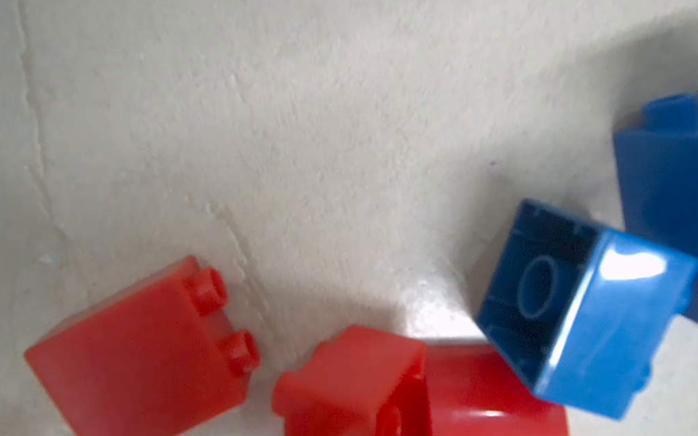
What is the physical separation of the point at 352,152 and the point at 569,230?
0.161 ft

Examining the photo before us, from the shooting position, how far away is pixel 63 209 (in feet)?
0.348

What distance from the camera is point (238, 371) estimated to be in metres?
0.103

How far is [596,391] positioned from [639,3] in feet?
0.260

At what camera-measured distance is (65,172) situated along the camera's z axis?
4.13 inches

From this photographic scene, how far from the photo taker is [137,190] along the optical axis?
0.350 feet

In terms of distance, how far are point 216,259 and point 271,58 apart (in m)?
0.046

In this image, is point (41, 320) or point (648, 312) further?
point (41, 320)

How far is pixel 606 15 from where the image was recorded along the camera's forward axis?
108 millimetres

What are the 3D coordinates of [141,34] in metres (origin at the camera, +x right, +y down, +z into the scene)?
(-0.046, -0.037, 0.101)

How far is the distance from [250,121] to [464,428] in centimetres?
8.1

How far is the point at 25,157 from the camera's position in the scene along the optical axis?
10.4 centimetres

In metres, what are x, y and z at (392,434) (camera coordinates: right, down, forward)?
(0.008, 0.040, 0.089)

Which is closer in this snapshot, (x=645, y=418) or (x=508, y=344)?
(x=508, y=344)

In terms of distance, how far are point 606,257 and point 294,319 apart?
6.9 centimetres

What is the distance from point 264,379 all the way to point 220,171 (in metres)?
0.051

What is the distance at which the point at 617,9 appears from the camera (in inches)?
4.24

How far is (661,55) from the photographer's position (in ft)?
0.361

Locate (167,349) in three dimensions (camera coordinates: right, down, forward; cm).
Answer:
(-4.0, 2.7, 9.8)

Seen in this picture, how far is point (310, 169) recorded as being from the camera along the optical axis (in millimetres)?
109
